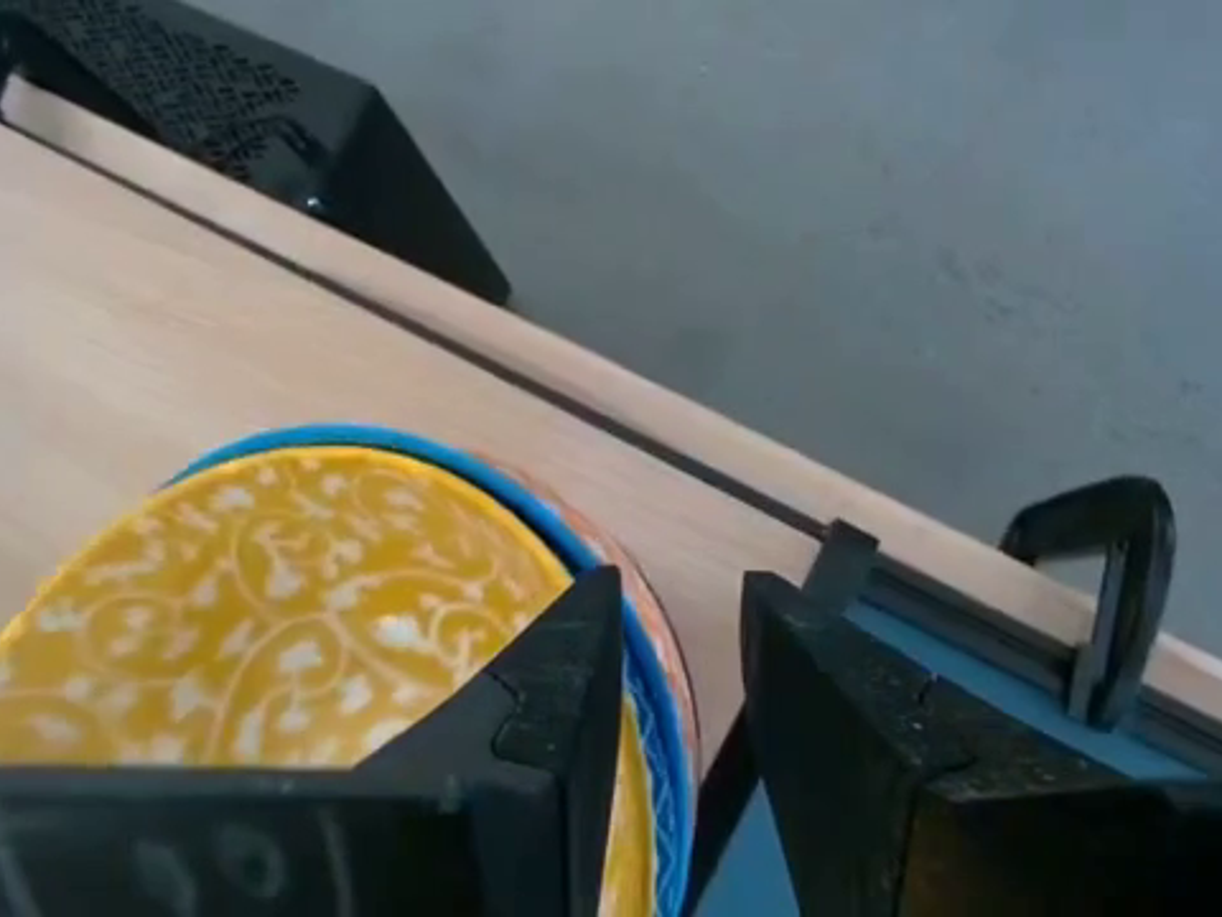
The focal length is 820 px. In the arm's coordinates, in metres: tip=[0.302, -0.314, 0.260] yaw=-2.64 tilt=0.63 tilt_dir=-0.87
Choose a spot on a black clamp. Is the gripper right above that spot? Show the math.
Black clamp: pixel (1106, 599)
Spot straight below the gripper: (700, 638)
Gap right in the picture: about 0.152 m
Gap up in the picture: about 0.021 m
Picture right, in the arm's axes = (cos(yaw), sin(yaw)) = (cos(-2.64), sin(-2.64)) = (-0.877, -0.481)
Picture up, in the arm's axes = (-sin(yaw), cos(yaw)) = (0.481, -0.877)
Move = gap right * picture right + gap up * picture up = 0.152 * (-0.877, -0.481) + 0.021 * (0.481, -0.877) = (-0.123, -0.092) m
Target = tip + move = (0.302, -0.314) + (-0.123, -0.092) = (0.179, -0.406) m
Distance to move = sqrt((-0.123)^2 + (-0.092)^2) = 0.154 m
Lined up (within 0.02 m)? 0.154 >= 0.02, so no
